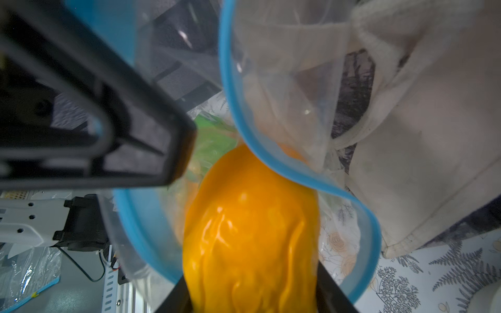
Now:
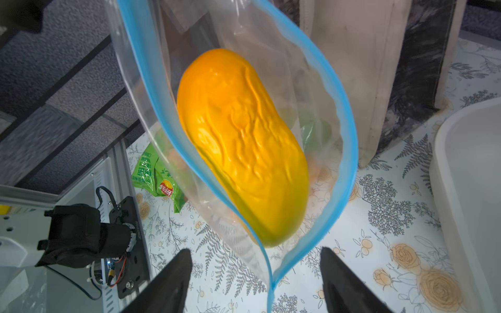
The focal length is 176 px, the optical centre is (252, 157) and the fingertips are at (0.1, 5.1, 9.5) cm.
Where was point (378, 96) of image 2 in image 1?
[436, 217]
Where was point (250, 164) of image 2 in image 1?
out of view
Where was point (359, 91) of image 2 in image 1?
[412, 206]
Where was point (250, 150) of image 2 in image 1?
out of view
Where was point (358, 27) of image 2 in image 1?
[440, 143]
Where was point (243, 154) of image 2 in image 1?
out of view
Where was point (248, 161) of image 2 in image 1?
out of view
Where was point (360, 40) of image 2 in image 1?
[436, 156]
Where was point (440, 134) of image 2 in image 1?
out of view
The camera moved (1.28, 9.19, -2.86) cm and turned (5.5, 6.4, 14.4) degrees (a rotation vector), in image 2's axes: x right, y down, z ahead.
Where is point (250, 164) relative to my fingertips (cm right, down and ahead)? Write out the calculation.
In image 1: out of view, so can't triangulate
Depth ≈ 9.1 cm
Right of the camera = (x - centre x) × depth / focal length = (250 - 252) × 9.1 / 176 = -0.1 cm
Down from the camera = (y - centre y) × depth / focal length = (164 - 157) × 9.1 / 176 = 0.4 cm
From the fingertips = (right, down, depth) - fingertips = (-0.1, 0.4, 9.1) - (0.1, 5.1, 9.5) = (-0.2, -4.7, -0.4) cm
If I closed now, would that point be between the fingertips? no
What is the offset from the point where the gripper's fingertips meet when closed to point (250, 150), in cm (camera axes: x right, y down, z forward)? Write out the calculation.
In image 1: out of view, so can't triangulate
Depth ≈ 9.1 cm
Right of the camera = (x - centre x) × depth / focal length = (250 - 252) × 9.1 / 176 = -0.1 cm
Down from the camera = (y - centre y) × depth / focal length = (150 - 157) × 9.1 / 176 = -0.4 cm
From the fingertips = (right, down, depth) - fingertips = (-0.1, -0.4, 9.1) - (0.1, 5.1, 9.5) = (-0.2, -5.5, -0.4) cm
If I closed now, would that point be between the fingertips? no
